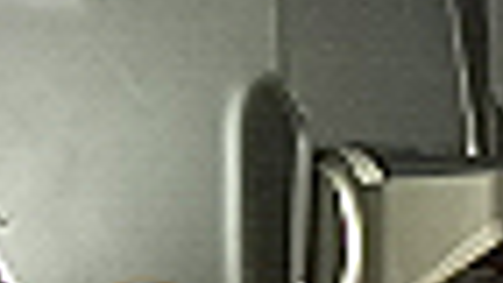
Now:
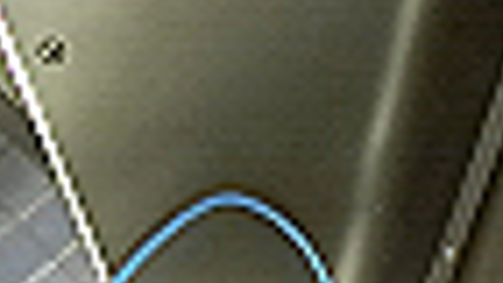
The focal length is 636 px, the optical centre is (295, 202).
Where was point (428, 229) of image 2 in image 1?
[277, 270]
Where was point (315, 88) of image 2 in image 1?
[181, 202]
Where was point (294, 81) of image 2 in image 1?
[166, 201]
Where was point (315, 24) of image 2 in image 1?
[171, 162]
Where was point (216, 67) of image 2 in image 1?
[111, 203]
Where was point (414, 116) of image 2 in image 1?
[252, 204]
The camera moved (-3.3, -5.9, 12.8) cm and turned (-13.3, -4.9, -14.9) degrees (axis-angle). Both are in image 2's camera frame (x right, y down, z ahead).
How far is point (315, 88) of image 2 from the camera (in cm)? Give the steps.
Same point in image 1: (181, 202)
Lens distortion: small
Corrected for the turn = (181, 202) rotated by (13.3, 4.9, 14.9) degrees = (257, 31)
Parallax in x = 257 − 315 = -58 px
Pixels from centre = 257 − 295 = -38 px
Depth = (focal length × move right − pixels from centre × move ahead) ÷ parallax = (636 × (-3.3) − (-38) × 12.8) ÷ (-58) = (-2098.8 − (-486.4)) ÷ (-58) = -1612.4 ÷ (-58) = 27.8 cm
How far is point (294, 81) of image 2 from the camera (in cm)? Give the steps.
Same point in image 1: (166, 201)
Lens distortion: small
Corrected for the turn = (166, 201) rotated by (13.3, 4.9, 14.9) degrees = (242, 26)
Parallax in y = 26 − 81 = -55 px
Pixels from centre = 26 − 202 = -176 px
Depth = (focal length × move down − pixels from centre × move ahead) ÷ parallax = (636 × (-5.9) − (-176) × 12.8) ÷ (-55) = (-3752.4 − (-2252.8)) ÷ (-55) = -1499.6 ÷ (-55) = 27.3 cm
